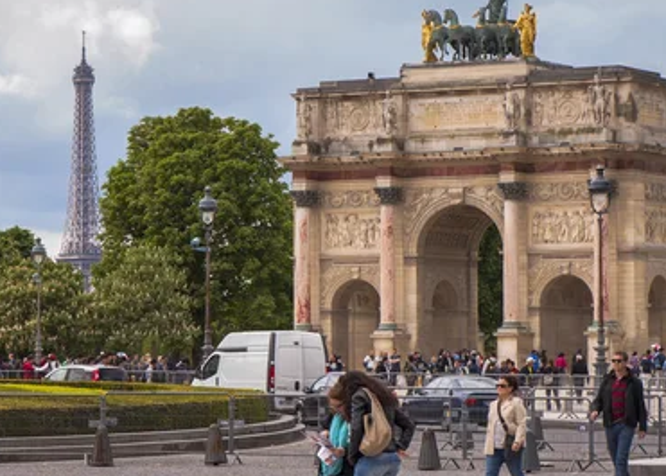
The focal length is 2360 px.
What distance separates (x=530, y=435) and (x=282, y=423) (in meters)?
11.6

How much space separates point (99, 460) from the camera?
125 ft

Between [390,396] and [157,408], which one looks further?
[157,408]

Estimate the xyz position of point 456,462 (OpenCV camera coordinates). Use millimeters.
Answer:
(2130, 3860, 40758)

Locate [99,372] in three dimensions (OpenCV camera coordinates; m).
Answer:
(-6.25, 3.61, 63.21)

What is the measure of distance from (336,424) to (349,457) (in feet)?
1.31

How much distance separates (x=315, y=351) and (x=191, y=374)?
11898 mm

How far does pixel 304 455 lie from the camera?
43.2 m

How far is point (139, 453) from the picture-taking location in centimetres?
4112

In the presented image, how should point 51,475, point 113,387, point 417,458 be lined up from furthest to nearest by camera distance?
point 113,387
point 417,458
point 51,475

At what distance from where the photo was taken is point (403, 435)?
20.1 m

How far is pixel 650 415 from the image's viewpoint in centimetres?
4595

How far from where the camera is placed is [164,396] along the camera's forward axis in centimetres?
4322

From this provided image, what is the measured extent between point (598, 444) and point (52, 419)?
1094cm

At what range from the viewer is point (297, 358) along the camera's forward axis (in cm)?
6250

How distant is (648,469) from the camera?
116 ft

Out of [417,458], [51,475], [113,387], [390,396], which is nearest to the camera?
[390,396]

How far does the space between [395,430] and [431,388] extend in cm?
3504

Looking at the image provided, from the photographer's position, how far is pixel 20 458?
38.9 m

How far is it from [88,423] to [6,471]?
4.49 meters

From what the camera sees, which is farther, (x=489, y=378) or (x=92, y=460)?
(x=489, y=378)

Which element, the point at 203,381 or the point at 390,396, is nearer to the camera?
the point at 390,396

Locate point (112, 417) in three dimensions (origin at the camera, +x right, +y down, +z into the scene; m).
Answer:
(-3.87, 3.15, 41.35)
